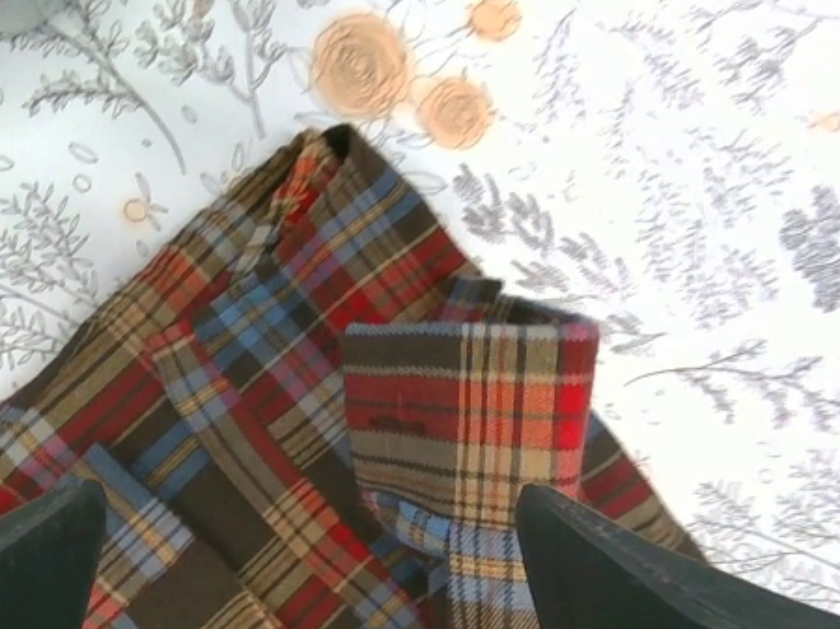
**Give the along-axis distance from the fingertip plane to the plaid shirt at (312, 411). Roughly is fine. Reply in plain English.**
The forward offset of the plaid shirt at (312, 411) from the gripper's fingertips along the gripper's pointing direction is 4 inches.

